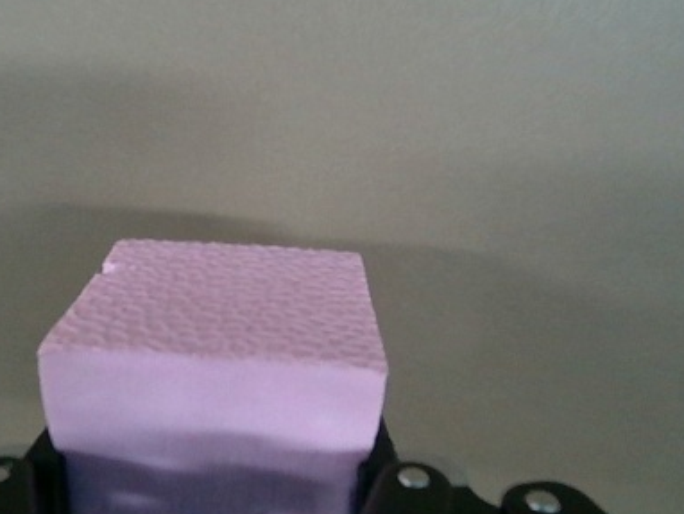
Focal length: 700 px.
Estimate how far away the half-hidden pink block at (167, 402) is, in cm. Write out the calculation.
Real span ≈ 6.1 cm
Edges: (41, 395), (380, 414)
Span in the image = sqrt((380 - 41)^2 + (414 - 395)^2) = 340 px
Depth = focal length * real span / span in the image = 700 * 6.1 / 340 = 12.6 cm
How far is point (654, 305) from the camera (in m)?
0.231
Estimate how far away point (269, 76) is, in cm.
22.0
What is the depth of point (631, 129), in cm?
21.9
